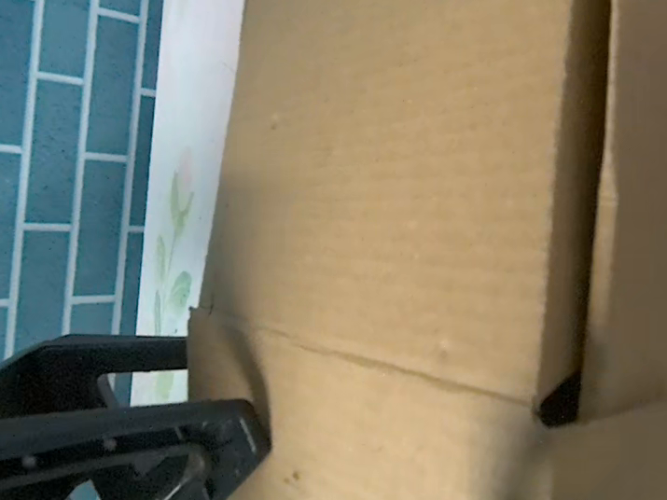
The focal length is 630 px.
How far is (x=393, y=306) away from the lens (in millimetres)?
126

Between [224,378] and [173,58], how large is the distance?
42.1 cm

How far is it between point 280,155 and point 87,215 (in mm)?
518

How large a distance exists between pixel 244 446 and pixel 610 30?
13.0cm

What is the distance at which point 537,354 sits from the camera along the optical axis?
0.303 ft

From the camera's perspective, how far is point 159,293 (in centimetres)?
57.1

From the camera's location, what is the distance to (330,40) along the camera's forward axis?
0.165 metres

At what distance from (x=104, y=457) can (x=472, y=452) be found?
0.316 feet

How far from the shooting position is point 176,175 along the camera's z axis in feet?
1.779

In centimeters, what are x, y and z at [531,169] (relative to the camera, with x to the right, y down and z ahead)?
(3.2, -1.2, 9.8)

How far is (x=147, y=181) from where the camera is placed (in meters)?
0.674

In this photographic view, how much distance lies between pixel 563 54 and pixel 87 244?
0.621m

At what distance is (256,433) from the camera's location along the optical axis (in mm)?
174

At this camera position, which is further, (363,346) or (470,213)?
(363,346)

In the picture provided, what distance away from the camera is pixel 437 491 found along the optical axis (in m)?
0.109

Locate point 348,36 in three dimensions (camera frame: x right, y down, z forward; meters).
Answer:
(0.005, -0.050, 0.157)

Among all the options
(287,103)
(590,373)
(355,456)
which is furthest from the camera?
(287,103)

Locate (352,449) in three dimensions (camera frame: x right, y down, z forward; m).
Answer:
(0.005, 0.037, 0.133)

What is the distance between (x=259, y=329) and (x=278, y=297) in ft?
0.040

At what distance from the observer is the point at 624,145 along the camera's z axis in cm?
9.3

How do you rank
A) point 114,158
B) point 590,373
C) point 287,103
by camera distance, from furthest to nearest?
1. point 114,158
2. point 287,103
3. point 590,373

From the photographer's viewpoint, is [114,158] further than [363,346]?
Yes

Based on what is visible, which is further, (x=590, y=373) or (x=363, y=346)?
(x=363, y=346)
